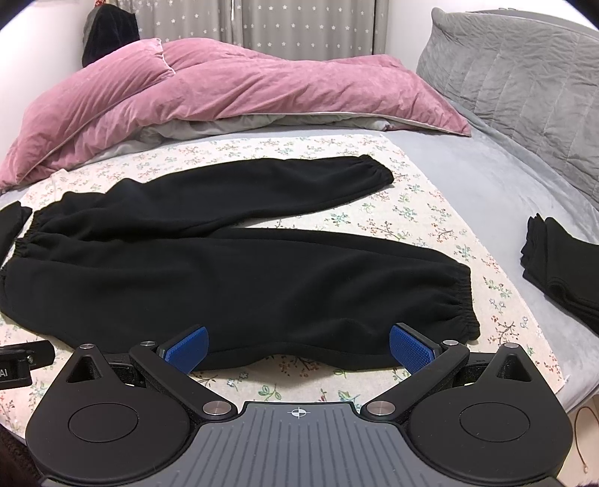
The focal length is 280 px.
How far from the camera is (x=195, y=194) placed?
0.479m

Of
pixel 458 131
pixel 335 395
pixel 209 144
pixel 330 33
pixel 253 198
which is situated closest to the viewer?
pixel 335 395

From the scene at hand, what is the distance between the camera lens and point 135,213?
1.283 ft

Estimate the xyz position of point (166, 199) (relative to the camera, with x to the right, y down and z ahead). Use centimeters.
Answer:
(-25.2, -11.3, 47.0)

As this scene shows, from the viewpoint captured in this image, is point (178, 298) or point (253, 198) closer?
point (178, 298)

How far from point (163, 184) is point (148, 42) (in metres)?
0.731

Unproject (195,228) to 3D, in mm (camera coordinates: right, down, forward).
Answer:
(-159, -47, 395)

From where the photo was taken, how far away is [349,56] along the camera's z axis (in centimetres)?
192.5

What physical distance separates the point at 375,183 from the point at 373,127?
1.257 ft

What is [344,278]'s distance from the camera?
33.6 centimetres

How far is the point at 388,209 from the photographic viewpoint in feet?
1.540

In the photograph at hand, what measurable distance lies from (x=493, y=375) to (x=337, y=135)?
2.576 ft

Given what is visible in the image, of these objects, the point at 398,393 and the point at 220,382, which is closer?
the point at 398,393

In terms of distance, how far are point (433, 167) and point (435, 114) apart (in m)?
0.350

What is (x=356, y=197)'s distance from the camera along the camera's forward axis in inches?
19.39

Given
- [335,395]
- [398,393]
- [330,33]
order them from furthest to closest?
[330,33]
[335,395]
[398,393]

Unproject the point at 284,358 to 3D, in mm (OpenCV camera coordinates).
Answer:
(-18, 100, 275)

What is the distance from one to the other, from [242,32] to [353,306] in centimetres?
243.0

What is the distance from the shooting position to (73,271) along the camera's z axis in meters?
0.315

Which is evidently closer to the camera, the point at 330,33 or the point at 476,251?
the point at 476,251

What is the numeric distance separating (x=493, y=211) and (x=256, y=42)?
2.284 m

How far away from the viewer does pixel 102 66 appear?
0.591 m

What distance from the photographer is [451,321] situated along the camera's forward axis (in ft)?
0.949
